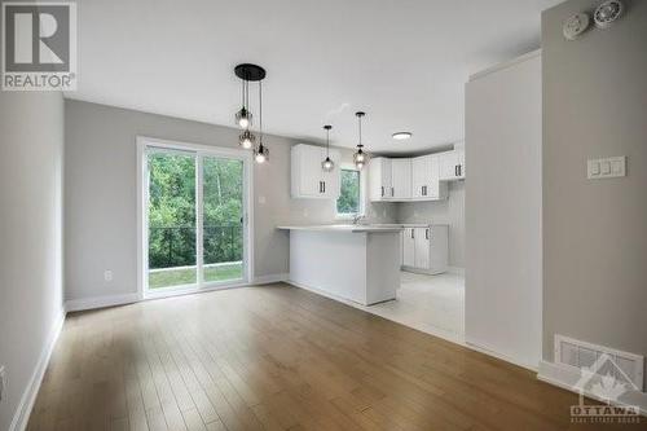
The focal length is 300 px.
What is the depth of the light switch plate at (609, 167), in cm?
183.0
